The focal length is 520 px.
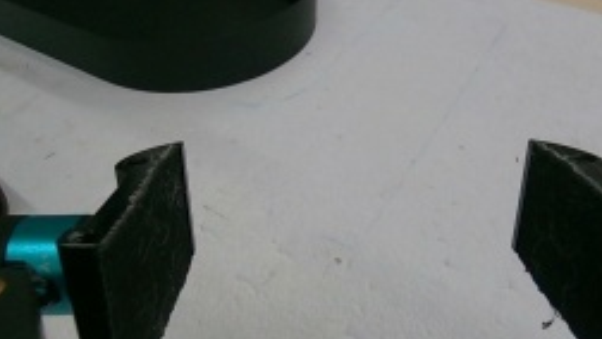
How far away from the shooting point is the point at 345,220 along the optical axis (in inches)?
8.38

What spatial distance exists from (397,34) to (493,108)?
0.274 ft

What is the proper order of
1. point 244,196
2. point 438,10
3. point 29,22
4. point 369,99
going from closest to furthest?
point 244,196, point 369,99, point 29,22, point 438,10

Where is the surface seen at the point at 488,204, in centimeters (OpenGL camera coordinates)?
(8.0, -1.5, -21.9)

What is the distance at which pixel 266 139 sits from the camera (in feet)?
0.823

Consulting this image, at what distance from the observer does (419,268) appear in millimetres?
195

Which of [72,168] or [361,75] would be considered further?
[361,75]

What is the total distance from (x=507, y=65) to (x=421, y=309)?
6.78 inches

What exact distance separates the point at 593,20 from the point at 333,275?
25.9 cm

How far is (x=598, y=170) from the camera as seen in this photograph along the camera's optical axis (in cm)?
9.1

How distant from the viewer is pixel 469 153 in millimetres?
241

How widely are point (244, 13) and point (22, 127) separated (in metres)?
0.150

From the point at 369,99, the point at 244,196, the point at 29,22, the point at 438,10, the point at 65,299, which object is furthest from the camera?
the point at 438,10

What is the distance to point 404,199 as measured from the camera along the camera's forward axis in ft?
0.726

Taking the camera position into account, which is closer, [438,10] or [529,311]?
[529,311]

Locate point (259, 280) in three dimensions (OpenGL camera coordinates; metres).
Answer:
(-0.015, -0.042, -0.193)

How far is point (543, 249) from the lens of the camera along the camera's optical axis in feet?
0.323

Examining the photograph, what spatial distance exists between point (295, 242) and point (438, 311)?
0.200 feet

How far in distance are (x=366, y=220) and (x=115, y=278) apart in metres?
0.147

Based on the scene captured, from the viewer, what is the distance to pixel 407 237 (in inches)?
8.12

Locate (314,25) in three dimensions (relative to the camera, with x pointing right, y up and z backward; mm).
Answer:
(8, 85, -314)

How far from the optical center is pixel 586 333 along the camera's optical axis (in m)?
0.086

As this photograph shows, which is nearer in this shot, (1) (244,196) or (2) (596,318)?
(2) (596,318)
